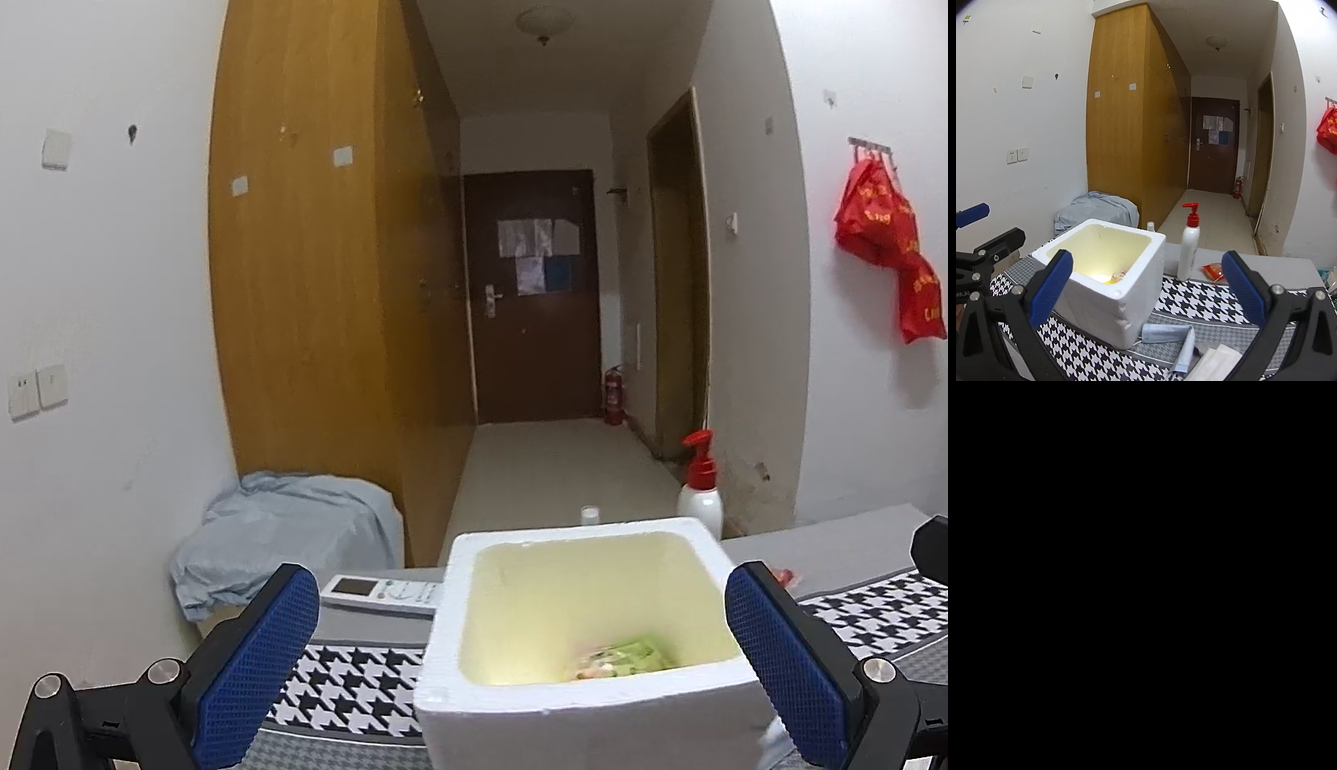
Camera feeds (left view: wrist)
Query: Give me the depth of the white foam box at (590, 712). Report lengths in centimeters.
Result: 16.5 cm.
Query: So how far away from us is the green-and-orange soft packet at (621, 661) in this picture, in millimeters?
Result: 307 mm.
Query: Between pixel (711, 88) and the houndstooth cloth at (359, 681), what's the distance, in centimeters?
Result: 226.9 cm.
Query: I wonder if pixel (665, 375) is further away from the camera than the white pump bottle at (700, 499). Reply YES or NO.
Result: YES.
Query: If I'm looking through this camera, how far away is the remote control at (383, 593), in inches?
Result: 20.0 in.
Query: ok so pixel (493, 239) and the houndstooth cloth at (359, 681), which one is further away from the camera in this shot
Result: Pixel (493, 239).
